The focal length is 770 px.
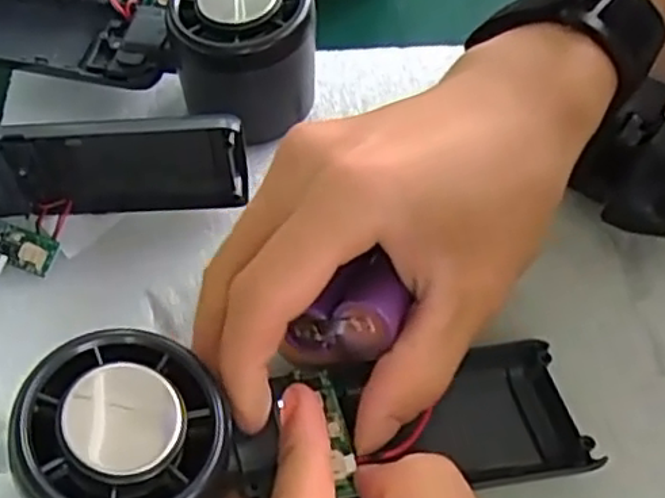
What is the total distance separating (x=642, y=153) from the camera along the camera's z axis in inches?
10.86

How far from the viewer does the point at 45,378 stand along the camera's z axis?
0.192 metres

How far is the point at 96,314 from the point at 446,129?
137mm

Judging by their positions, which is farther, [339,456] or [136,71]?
[136,71]

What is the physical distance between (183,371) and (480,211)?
0.091 metres

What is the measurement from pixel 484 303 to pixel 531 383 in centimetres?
5.2

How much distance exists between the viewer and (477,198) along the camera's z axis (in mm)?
217

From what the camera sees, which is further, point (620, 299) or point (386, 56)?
point (386, 56)

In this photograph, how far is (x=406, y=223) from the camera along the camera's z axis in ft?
0.671

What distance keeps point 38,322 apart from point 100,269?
30 millimetres

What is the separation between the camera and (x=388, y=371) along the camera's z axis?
0.219m

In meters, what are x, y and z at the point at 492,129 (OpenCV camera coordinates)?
(0.044, -0.034, 0.228)

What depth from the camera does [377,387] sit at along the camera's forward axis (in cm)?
21.9

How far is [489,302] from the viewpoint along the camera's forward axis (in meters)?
0.222

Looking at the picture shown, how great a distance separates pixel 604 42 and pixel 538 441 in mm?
132

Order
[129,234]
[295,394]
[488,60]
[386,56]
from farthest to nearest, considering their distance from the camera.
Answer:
[386,56] > [129,234] > [488,60] > [295,394]

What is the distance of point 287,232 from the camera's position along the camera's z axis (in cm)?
20.2

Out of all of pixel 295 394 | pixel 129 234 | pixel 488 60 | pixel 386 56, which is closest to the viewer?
pixel 295 394

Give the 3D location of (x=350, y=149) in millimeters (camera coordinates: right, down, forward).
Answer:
(4, -27, 207)

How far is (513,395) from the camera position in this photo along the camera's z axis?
259 millimetres

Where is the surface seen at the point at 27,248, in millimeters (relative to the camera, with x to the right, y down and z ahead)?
(-111, 0, 268)

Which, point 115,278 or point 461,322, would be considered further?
point 115,278

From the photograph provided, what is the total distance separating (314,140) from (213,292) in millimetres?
53
